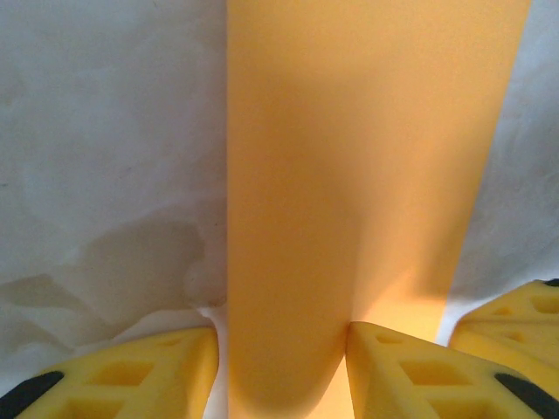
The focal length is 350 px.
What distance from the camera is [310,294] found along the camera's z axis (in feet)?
0.306

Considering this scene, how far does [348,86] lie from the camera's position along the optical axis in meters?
0.078

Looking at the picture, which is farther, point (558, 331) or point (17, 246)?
point (558, 331)

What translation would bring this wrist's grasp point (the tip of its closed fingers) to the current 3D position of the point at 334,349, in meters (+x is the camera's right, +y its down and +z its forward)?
(0.018, 0.008, 0.012)

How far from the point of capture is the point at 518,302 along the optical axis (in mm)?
107

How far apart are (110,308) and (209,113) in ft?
0.157

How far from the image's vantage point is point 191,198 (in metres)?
0.074

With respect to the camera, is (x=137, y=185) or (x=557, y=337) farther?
(x=557, y=337)

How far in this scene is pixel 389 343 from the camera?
3.04 inches

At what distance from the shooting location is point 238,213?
0.079 metres

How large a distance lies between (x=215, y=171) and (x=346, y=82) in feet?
0.117

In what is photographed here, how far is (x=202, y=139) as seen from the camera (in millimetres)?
71

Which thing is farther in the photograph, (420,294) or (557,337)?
(420,294)

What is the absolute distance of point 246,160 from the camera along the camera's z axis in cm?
7.5

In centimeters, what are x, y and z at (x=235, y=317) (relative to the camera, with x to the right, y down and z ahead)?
(-1.0, 2.7, 8.9)

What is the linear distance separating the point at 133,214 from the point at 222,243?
0.021 metres

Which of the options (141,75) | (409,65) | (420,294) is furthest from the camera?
(420,294)

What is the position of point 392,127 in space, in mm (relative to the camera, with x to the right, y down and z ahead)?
(30, -22, 87)

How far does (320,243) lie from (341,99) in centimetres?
3.6

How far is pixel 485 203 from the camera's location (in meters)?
0.118

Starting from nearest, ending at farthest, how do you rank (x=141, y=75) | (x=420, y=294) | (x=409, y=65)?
1. (x=141, y=75)
2. (x=409, y=65)
3. (x=420, y=294)

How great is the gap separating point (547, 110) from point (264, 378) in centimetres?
12.6

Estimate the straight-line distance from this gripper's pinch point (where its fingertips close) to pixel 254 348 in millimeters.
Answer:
7

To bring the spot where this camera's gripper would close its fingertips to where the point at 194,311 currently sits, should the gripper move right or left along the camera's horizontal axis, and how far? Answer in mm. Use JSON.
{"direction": "left", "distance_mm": 20}

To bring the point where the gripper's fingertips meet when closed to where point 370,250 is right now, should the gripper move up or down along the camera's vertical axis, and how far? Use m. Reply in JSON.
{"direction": "up", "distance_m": 0.023}

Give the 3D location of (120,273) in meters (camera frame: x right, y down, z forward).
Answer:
(-0.033, 0.013, 0.074)
